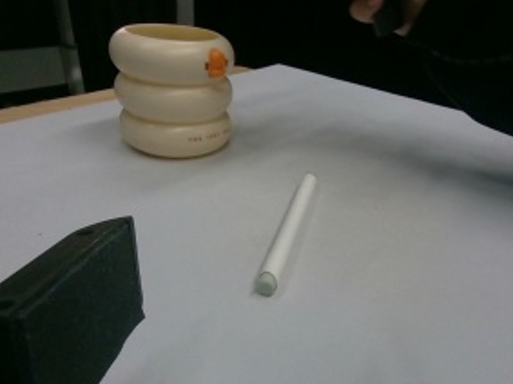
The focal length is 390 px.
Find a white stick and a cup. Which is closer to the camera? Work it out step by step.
White stick: pixel (274, 261), depth: about 23.2 cm
Cup: pixel (171, 58), depth: about 30.4 cm
Comparison: 23.2 < 30.4
Answer: white stick
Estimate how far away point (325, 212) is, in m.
0.305
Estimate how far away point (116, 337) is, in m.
0.077
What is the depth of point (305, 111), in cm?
51.6
